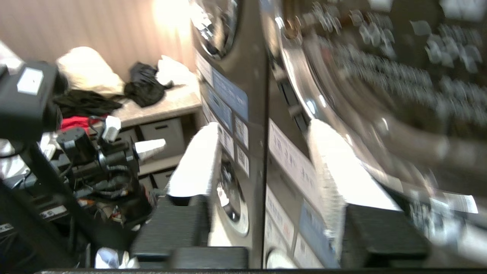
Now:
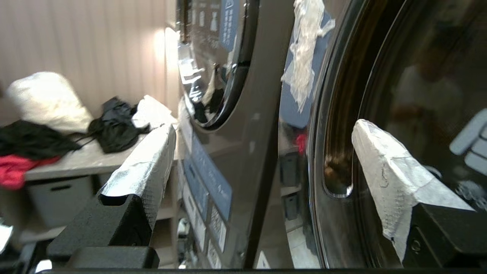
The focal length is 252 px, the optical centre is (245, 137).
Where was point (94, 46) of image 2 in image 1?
[113, 18]
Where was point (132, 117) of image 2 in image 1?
[155, 76]
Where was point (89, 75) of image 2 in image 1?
[114, 45]
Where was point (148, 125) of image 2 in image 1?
[171, 82]
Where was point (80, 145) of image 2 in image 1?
[121, 104]
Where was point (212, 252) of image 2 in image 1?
[240, 155]
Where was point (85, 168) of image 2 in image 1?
[130, 119]
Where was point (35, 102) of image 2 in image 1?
[79, 74]
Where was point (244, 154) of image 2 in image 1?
[251, 64]
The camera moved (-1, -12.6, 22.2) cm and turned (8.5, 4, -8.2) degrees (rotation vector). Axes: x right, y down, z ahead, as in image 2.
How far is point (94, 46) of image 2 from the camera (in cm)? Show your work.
In image 1: (113, 18)
Lens distortion: small
With the camera's turn undone = (113, 18) rotated by (-8.5, -4, 8.2) degrees = (114, 40)
Disparity in x = 114 - 94 = 20 px
Pixels from centre = 114 - 245 = -131 px
Depth = (focal length * move right - pixels from centre * move ahead) / disparity = (252 * (-1) - (-131) * 22.2) / 20 = (-252 - (-2908.2)) / 20 = 2656.2 / 20 = 132.8 cm
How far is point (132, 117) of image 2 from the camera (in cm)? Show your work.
In image 1: (155, 76)
Lens distortion: small
With the camera's turn undone = (155, 76) rotated by (-8.5, -4, 8.2) degrees = (145, 100)
Disparity in y = 100 - 117 = -17 px
Pixels from centre = 100 - 137 = -37 px
Depth = (focal length * move down - pixels from centre * move ahead) / disparity = (252 * (-12.6) - (-37) * 22.2) / (-17) = (-3175.2 - (-821.4)) / (-17) = -2353.8 / (-17) = 138.5 cm
